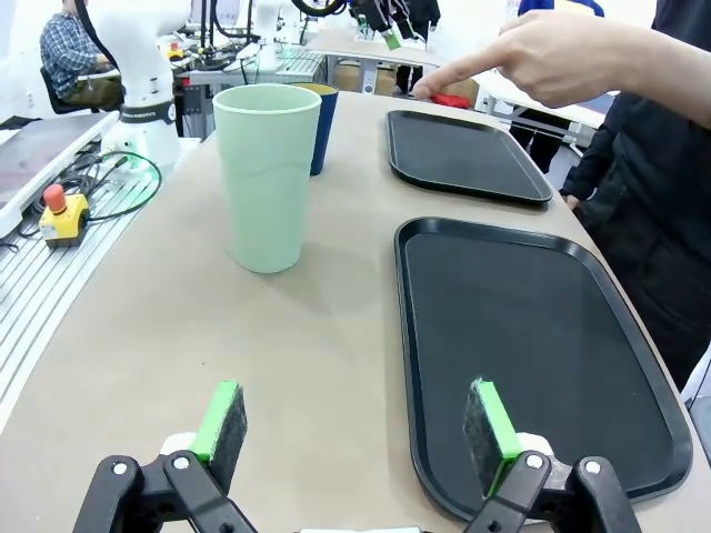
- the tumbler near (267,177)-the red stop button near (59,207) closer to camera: tumbler
